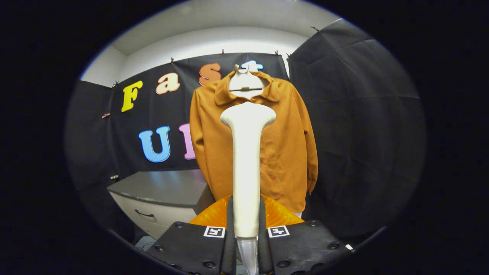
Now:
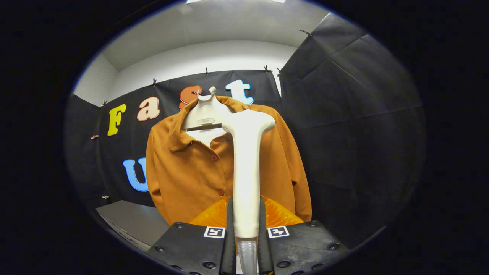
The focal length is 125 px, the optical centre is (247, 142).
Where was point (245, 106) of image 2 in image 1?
[272, 79]
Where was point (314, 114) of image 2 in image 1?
[318, 93]
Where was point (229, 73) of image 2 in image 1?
[244, 55]
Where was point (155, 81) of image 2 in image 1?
[172, 59]
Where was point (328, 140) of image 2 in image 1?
[328, 114]
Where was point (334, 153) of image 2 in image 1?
[333, 125]
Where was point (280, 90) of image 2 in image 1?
[288, 72]
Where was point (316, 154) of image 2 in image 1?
[318, 126]
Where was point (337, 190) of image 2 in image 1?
[336, 156]
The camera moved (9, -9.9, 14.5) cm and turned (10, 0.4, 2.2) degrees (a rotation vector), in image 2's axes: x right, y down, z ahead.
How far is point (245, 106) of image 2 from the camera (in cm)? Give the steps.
In image 1: (272, 79)
Lens distortion: too large to triangulate
Depth by eye ≈ 32.8 cm
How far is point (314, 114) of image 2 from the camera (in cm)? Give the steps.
In image 1: (318, 93)
Lens distortion: too large to triangulate
Depth by eye ≈ 69.8 cm
